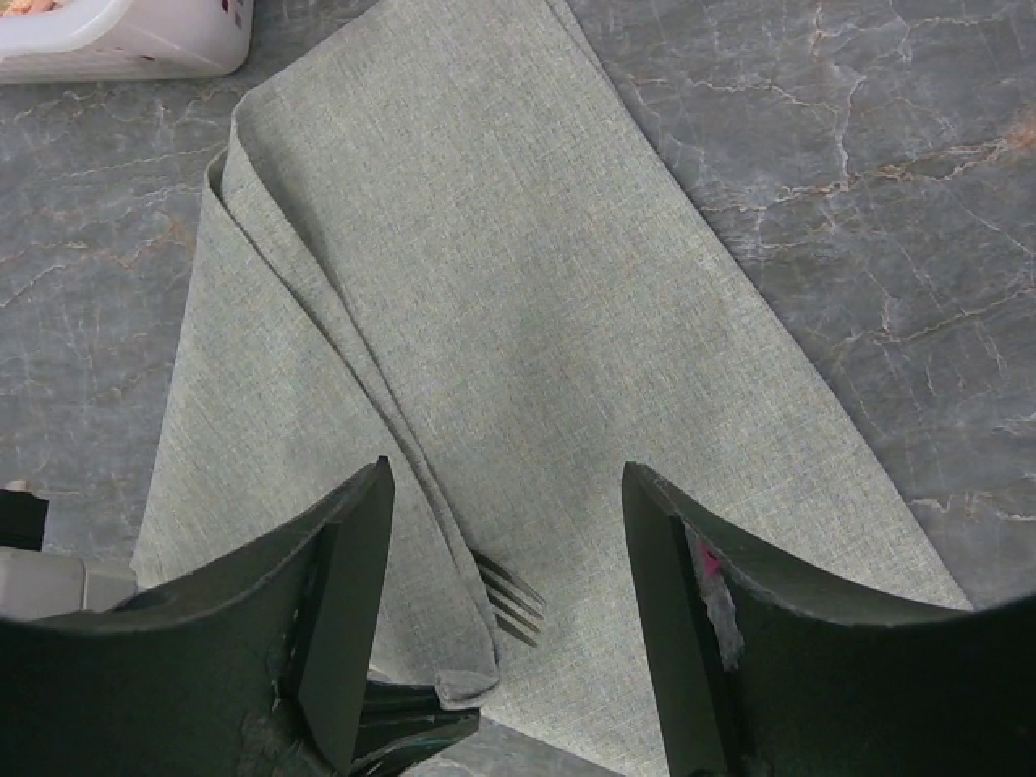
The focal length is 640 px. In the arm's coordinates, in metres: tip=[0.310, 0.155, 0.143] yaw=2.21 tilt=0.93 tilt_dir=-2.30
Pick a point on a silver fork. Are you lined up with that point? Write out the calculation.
Silver fork: pixel (512, 594)
Going straight down, the gripper lands at: (589, 447)
Gap right in the image ≈ -0.035 m
Gap up in the image ≈ -0.066 m
Image right, in the arm's axes = (cos(yaw), sin(yaw)) = (cos(2.21), sin(2.21)) = (-0.597, 0.803)
Image up, in the arm's axes = (-sin(yaw), cos(yaw)) = (-0.803, -0.597)
Move = gap right × image right + gap up × image up = -0.035 × (-0.597, 0.803) + (-0.066) × (-0.803, -0.597) = (0.074, 0.011) m
New position = tip + move = (0.310, 0.155) + (0.074, 0.011) = (0.384, 0.166) m
Length of the move = √(0.074² + 0.011²) = 0.075 m
Lined up (within 0.02 m)? 0.075 ≥ 0.02, so no
